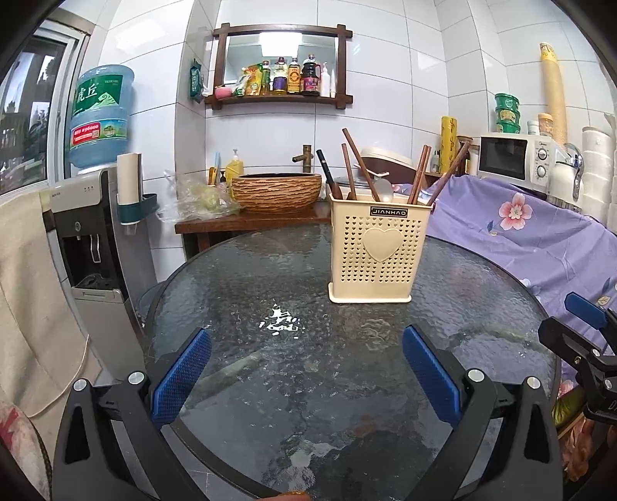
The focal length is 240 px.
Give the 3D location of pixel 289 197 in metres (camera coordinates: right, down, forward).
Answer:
(-0.067, -0.225, 0.843)

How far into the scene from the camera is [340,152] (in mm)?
1182

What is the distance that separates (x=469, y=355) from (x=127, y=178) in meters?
0.910

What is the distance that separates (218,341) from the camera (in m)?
0.266

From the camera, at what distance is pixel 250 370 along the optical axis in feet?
0.748

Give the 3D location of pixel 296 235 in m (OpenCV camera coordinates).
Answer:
(-0.032, -0.068, 0.664)

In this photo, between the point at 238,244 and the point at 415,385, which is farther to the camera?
the point at 238,244

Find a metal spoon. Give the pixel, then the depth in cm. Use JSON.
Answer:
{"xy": [384, 191], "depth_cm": 31.8}

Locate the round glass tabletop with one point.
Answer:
(239, 308)

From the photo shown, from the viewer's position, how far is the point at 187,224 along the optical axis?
78.5 cm

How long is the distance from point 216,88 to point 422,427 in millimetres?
1361

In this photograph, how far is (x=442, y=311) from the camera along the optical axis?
321 millimetres

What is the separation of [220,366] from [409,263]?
284mm

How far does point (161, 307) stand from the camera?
0.319 metres

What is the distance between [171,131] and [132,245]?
45.3cm

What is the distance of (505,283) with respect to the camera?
0.393 metres

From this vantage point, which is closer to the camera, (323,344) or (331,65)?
(323,344)

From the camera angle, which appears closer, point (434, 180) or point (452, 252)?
point (452, 252)

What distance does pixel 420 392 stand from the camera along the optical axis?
194 mm
